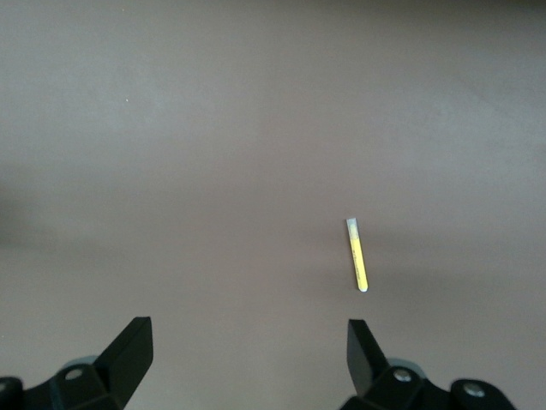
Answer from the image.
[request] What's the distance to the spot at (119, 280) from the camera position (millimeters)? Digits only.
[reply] 567
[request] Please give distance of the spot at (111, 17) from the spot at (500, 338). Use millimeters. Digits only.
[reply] 854
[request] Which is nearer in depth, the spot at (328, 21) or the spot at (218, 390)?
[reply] spot at (328, 21)
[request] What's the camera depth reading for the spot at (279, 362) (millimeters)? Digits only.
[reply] 597
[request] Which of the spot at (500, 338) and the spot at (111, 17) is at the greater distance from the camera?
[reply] spot at (500, 338)
